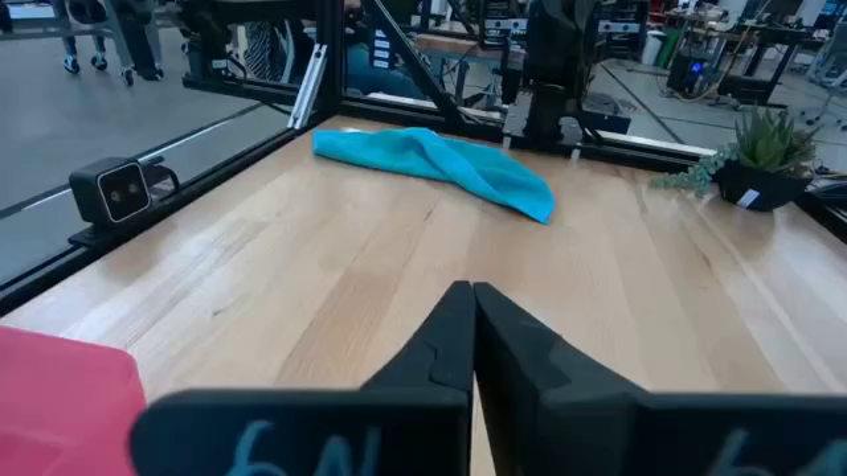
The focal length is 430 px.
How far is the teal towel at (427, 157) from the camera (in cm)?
56.1
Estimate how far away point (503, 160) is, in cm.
56.2
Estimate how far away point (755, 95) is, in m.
4.21
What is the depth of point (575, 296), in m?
0.35
